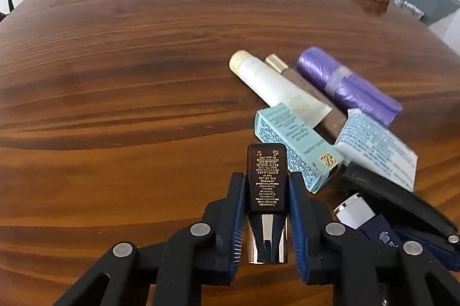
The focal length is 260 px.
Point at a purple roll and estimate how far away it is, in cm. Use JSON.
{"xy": [348, 90], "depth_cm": 21.8}
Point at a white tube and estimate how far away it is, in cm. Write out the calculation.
Position in the image: (269, 85)
Endpoints: (267, 104), (285, 77)
Span in pixels = sqrt((285 - 267)^2 + (104 - 77)^2) = 32 px
Physical span ≈ 2.8 cm
Depth = focal length * physical span / span in pixels = 260 * 2.8 / 32 = 22.8 cm
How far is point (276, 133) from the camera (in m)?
0.172
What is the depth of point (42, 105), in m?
0.177
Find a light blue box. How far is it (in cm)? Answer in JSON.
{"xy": [311, 156], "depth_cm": 16.0}
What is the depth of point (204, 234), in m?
0.076
